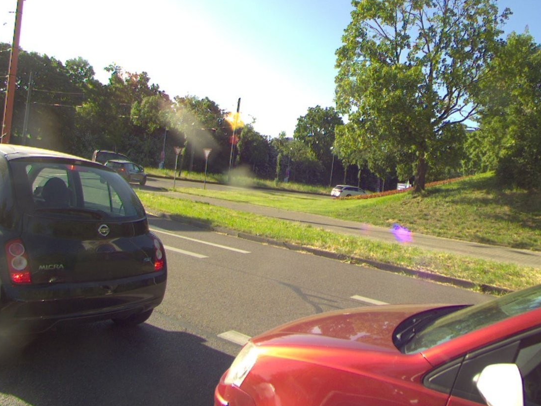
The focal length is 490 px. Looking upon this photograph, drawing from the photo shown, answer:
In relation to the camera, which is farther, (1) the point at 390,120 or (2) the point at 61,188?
(1) the point at 390,120

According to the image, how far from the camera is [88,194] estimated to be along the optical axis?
13.3 ft

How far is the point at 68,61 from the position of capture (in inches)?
2961

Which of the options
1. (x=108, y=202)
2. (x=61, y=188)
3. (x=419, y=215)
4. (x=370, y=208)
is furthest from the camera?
(x=370, y=208)

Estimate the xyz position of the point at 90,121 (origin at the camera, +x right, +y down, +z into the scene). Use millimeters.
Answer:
(-27221, -11961, 75186)

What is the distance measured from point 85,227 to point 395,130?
62.3 ft

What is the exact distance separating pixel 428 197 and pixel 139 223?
2097cm

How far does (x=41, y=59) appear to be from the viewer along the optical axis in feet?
222

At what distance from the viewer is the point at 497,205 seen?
768 inches

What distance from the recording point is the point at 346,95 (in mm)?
21793

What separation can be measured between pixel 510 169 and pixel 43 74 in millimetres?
60640

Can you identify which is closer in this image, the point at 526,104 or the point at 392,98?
the point at 392,98

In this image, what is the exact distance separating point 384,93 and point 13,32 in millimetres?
22586

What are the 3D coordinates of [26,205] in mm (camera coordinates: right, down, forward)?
(-1759, 14, 3639)

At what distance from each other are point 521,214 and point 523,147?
3916mm

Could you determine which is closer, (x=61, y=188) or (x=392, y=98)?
(x=61, y=188)

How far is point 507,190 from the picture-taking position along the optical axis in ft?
68.8

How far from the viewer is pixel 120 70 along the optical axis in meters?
76.3

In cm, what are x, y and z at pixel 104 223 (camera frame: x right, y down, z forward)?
(-132, 15, 399)

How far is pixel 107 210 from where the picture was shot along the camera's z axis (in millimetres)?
4146

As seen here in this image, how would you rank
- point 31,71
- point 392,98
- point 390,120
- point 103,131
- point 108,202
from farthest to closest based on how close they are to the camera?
1. point 103,131
2. point 31,71
3. point 390,120
4. point 392,98
5. point 108,202

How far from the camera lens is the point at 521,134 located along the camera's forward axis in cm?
2158

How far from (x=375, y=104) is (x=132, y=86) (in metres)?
63.1
